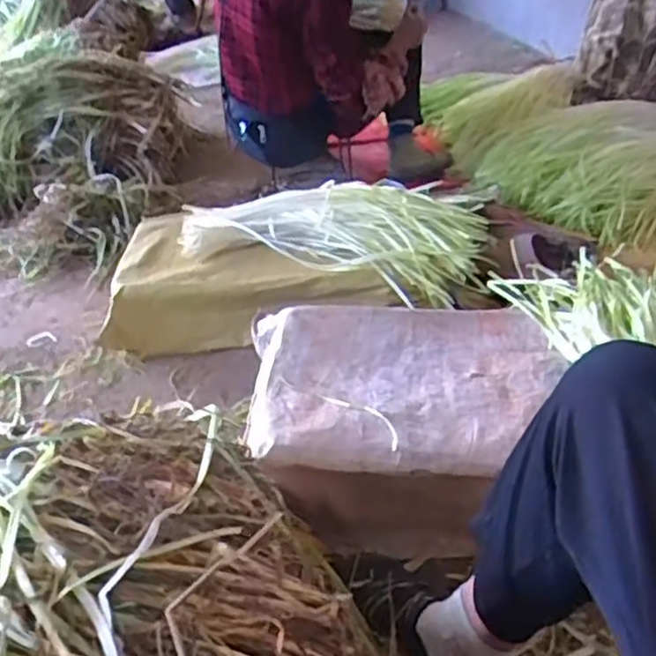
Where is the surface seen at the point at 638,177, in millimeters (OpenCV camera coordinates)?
(776, -375, 1749)

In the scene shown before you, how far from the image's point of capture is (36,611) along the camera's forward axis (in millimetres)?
516

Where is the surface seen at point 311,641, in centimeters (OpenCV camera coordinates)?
(-1.3, 25.0, 55.8)

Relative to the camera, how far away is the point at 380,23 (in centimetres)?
159.9

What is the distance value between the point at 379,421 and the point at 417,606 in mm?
228

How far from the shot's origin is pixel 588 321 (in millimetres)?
1082

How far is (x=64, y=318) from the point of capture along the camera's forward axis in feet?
5.002

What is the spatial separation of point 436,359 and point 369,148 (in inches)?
51.87

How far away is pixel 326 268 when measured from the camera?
4.584 ft

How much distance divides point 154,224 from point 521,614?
1136 mm

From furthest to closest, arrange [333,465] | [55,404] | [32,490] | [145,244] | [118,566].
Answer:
1. [145,244]
2. [55,404]
3. [333,465]
4. [32,490]
5. [118,566]

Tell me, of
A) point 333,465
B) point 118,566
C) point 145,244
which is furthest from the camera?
point 145,244

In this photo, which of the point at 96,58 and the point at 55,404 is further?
the point at 96,58

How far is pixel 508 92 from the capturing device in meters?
2.496

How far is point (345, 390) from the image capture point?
3.320 ft

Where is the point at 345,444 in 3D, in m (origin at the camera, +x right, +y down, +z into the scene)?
(0.022, 0.147, 0.883)

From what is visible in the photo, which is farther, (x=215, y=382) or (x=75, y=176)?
(x=75, y=176)

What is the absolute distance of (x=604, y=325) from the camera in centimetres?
107.9

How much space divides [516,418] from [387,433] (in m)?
0.175

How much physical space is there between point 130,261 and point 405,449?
0.803 meters

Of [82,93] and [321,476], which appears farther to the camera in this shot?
[82,93]

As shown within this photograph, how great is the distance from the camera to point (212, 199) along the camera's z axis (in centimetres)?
196.9

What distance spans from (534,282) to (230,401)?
0.604 metres
